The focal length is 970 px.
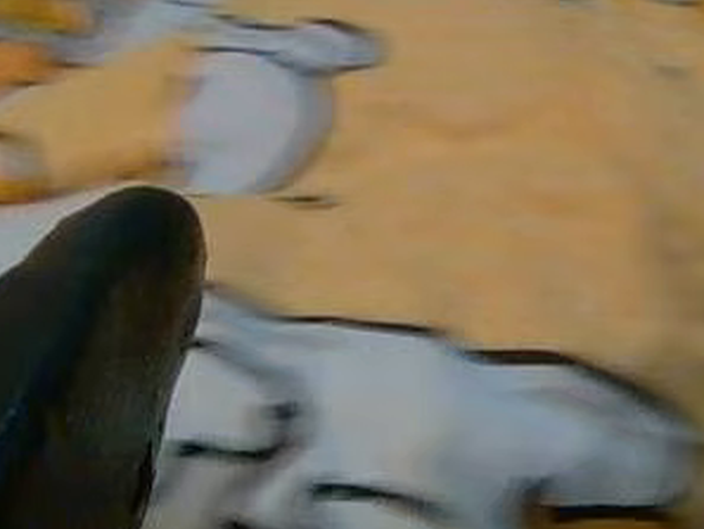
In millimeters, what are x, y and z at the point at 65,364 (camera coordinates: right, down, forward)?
(-20, 7, 71)

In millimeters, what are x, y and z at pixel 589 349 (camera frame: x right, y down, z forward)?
(96, 35, 392)

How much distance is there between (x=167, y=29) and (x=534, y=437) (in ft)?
1.422

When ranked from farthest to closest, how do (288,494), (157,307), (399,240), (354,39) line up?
(354,39) > (399,240) > (288,494) > (157,307)

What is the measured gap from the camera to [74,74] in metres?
0.595

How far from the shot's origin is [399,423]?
0.357 m

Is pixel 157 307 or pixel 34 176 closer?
pixel 157 307

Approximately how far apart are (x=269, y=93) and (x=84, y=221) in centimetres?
41.8

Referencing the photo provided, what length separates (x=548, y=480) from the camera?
35.7cm

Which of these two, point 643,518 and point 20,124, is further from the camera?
point 20,124

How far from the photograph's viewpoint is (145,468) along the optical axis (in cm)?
9.5

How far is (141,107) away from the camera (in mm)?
539

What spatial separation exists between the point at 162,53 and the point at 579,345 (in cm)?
33.5

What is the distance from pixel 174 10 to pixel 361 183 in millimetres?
318

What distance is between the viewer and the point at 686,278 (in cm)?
42.1

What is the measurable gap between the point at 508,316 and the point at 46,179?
25.6 centimetres

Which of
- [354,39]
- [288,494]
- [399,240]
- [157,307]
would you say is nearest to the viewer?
[157,307]

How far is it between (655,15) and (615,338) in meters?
0.364

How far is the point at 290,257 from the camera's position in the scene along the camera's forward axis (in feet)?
1.361

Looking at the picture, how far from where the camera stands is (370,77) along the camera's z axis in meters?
0.508

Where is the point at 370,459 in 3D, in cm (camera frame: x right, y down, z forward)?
(0.7, 6.7, 34.7)

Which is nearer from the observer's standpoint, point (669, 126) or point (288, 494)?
point (288, 494)

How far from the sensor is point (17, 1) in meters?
0.725
